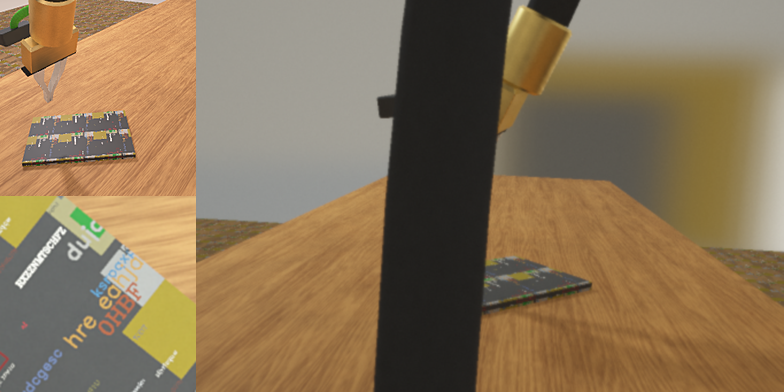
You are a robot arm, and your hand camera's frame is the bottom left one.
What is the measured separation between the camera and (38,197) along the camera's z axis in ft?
0.609

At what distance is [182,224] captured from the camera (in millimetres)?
205

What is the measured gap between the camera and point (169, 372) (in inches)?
7.83

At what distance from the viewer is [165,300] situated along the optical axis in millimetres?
196

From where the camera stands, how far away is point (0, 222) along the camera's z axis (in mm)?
184

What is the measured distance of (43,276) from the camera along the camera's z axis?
0.188m
